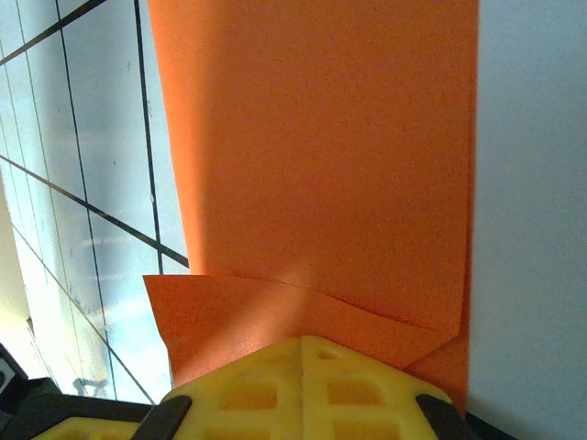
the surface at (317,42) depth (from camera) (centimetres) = 7.4
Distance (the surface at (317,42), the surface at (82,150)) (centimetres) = 18.5
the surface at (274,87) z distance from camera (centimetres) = 8.5
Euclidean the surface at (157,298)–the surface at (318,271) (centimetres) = 7.6
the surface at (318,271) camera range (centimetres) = 8.5
